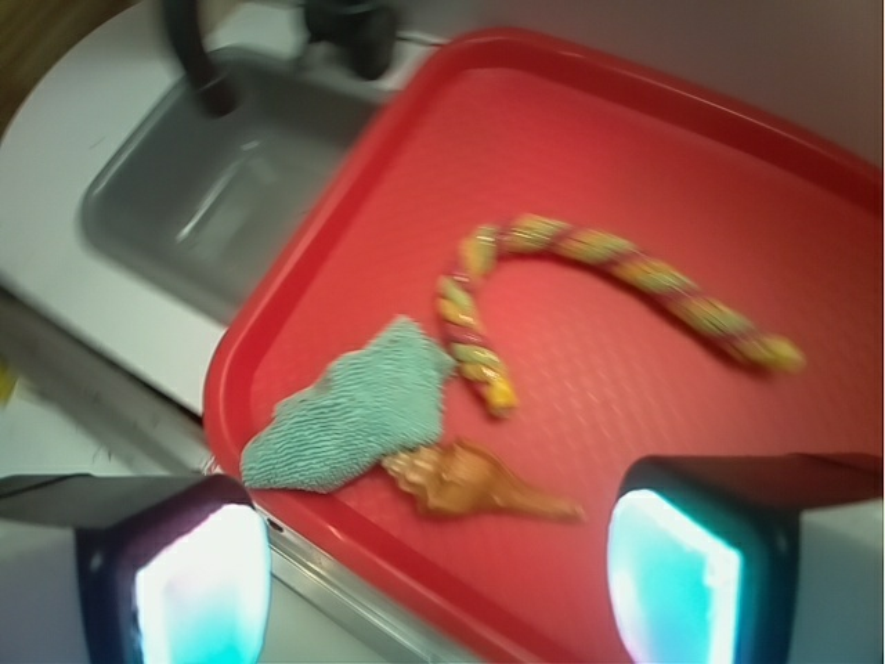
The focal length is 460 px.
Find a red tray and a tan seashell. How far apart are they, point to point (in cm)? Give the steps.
Red tray: pixel (517, 121), depth ≈ 29.7 cm
Tan seashell: pixel (457, 480), depth ≈ 21.8 cm
Difference in the image plane ≈ 21.7 cm
Depth difference = 29.7 − 21.8 = 7.9 cm
Straight-line distance = √(difference in the image plane² + depth difference²) = √(21.7² + 7.9²) = 23.1 cm
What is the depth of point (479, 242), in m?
0.265
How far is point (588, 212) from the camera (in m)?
0.272
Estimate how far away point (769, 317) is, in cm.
24.0
